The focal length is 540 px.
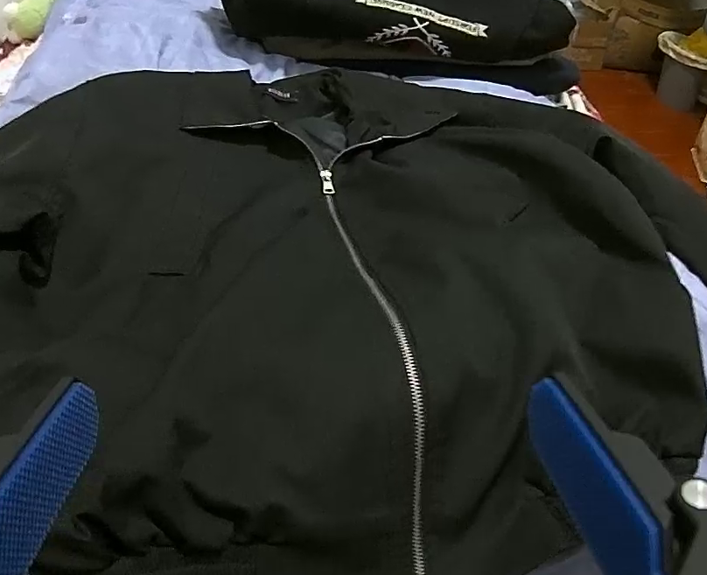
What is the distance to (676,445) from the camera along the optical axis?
0.317 m

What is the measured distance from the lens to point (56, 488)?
9.0cm

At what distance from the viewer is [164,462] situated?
0.815 ft

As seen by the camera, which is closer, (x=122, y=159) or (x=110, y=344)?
(x=110, y=344)

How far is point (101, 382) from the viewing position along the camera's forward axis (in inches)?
11.01

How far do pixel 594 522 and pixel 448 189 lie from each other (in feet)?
1.481

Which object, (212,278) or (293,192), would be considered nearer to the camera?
(212,278)

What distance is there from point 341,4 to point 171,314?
47.8 centimetres

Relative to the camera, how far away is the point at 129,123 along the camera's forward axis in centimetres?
48.6

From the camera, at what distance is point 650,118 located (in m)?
1.637

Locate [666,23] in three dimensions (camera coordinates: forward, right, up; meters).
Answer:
(1.631, 1.239, 0.978)

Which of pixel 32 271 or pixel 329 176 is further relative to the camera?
pixel 329 176

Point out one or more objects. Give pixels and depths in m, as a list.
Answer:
- black zip-up jacket (280,306): 0.362 m

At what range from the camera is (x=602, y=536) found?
0.081 m

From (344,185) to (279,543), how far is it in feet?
1.233

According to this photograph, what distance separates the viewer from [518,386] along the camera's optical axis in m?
0.334

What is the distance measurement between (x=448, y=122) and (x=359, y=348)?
0.380m

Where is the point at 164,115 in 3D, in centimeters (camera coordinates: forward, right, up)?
(52.9, -20.2, 18.3)
